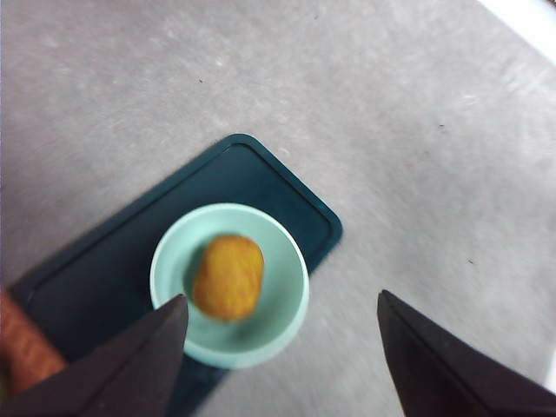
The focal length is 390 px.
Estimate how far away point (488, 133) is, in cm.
57.5
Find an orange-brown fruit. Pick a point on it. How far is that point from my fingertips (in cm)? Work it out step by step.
Where the fingertips would meet: pixel (287, 303), depth ≈ 12.3 cm
Orange-brown fruit: pixel (227, 276), depth ≈ 30.8 cm
Ahead = object depth - fingertip depth = 30.8 - 12.3 = 18.5 cm
Right of the fingertips ≈ -4.6 cm
Down from the fingertips ≈ 2.3 cm
Distance = sqrt(ahead^2 + right^2 + down^2) = sqrt(18.5^2 + (-4.6)^2 + 2.3^2) = 19.2 cm
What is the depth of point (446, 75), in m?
0.608
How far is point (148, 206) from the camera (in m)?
0.367
